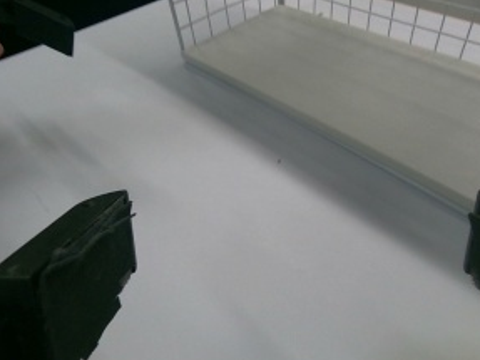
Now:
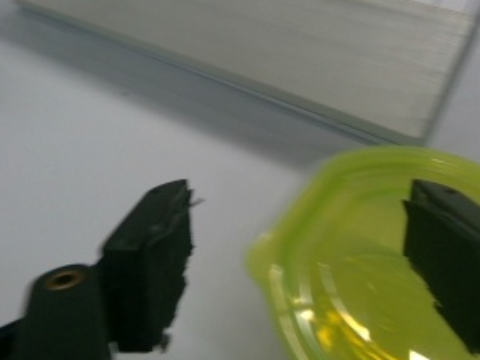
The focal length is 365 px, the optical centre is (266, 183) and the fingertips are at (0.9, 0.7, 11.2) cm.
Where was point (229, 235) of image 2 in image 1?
[381, 341]
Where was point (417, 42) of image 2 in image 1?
out of view
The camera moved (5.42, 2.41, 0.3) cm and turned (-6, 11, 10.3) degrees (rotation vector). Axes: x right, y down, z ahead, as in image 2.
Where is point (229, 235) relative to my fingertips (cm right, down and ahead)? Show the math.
In image 1: (381, 341)
Lens distortion: small
Without the rotation = (381, 341) rotated by (6, -11, -10.3) degrees = (326, 277)
Parallax in x = 326 - 229 = 97 px
Pixels from centre = 326 - 266 = 60 px
Depth = (focal length * move right - pixels from centre * move ahead) / parallax = (365 * 5.42 - 60 * 0.3) / 97 = (1978.3 - 18) / 97 = 1960.3 / 97 = 20.2 cm
Right of the camera = (x - centre x) * depth / focal length = (229 - 266) * 20.2 / 365 = -2.0 cm
Down from the camera = (y - centre y) * depth / focal length = (235 - 183) * 20.2 / 365 = 2.9 cm
Offset = (right, down, depth) - fingertips = (-2.0, 2.9, 20.2) - (0.9, 0.7, 11.2) = (-2.9, 2.2, 9.0) cm
Between the fingers? no
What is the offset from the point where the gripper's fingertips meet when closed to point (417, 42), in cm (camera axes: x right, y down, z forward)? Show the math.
In image 1: out of view, so can't triangulate
Depth by eye: about 26.9 cm
Right of the camera = (x - centre x) * depth / focal length = (417 - 266) * 26.9 / 365 = 11.1 cm
Down from the camera = (y - centre y) * depth / focal length = (42 - 183) * 26.9 / 365 = -10.4 cm
Offset = (right, down, depth) - fingertips = (11.1, -10.4, 26.9) - (0.9, 0.7, 11.2) = (10.2, -11.1, 15.7) cm
Between the fingers? no
